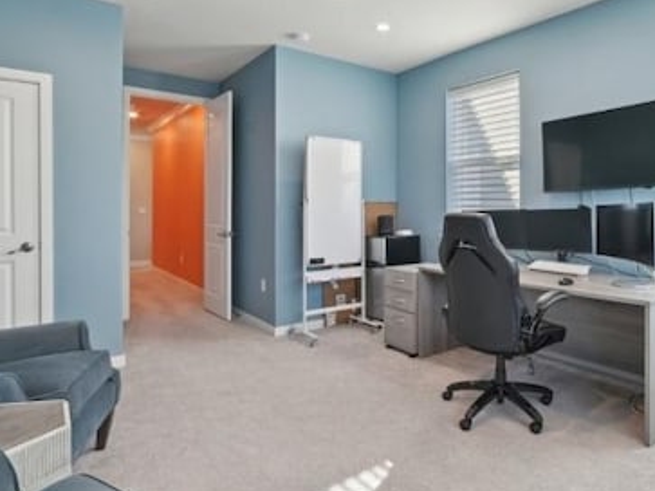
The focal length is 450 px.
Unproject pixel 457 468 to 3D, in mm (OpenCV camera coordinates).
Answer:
(608, 1005, 2078)

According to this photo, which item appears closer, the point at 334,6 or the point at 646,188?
the point at 646,188

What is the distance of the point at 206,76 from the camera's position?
553 cm

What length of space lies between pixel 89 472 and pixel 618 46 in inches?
152

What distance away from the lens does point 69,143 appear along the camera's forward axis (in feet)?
11.9

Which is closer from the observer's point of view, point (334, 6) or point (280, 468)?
point (280, 468)

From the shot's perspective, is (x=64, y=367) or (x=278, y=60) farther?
(x=278, y=60)

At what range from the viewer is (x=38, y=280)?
354 centimetres

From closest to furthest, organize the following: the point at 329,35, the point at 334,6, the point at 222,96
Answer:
the point at 334,6 → the point at 329,35 → the point at 222,96

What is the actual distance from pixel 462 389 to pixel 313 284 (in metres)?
2.21

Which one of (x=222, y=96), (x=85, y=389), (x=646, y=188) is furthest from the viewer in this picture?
(x=222, y=96)

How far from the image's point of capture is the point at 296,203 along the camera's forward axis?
181 inches

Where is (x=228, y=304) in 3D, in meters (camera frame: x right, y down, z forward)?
(-0.98, 0.59, 5.21)

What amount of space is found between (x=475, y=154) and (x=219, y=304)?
323cm

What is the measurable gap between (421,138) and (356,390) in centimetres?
277

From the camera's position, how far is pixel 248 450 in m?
2.44

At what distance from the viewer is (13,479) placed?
1.41 m

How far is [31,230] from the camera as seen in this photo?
11.5 feet

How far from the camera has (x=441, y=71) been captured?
4.37 metres

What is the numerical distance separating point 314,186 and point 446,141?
139 centimetres

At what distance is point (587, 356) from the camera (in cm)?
306

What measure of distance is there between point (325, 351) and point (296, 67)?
2.66 meters

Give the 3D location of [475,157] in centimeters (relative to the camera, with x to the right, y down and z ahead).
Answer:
(141, -83, 406)
